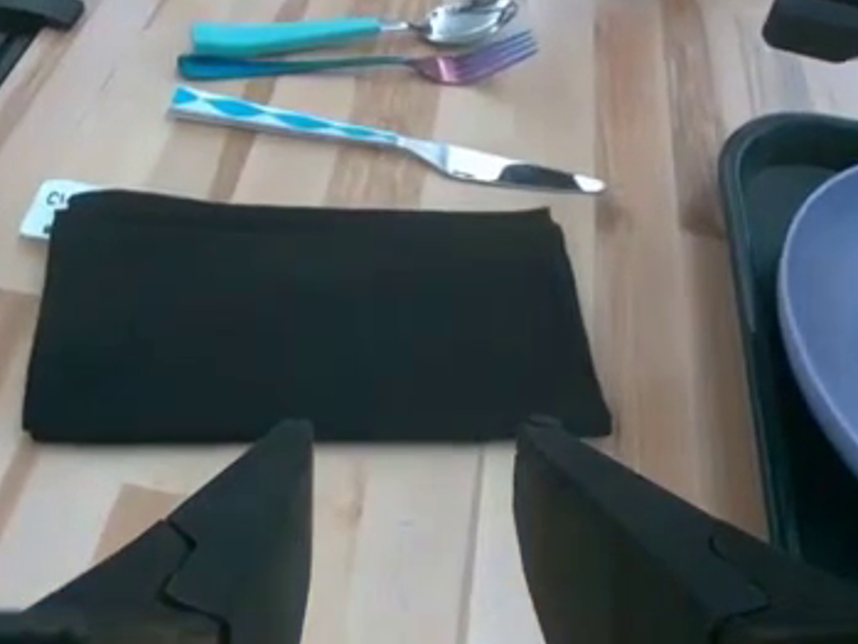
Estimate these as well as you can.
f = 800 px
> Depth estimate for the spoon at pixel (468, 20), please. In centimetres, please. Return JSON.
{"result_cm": 46.5}
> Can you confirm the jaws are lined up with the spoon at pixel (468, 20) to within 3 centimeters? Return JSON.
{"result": false}
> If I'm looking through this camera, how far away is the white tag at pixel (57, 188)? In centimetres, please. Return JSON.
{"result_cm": 38.1}
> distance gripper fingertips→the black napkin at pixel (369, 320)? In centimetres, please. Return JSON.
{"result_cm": 23.7}
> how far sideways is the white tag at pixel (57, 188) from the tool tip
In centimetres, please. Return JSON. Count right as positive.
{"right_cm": -14.5}
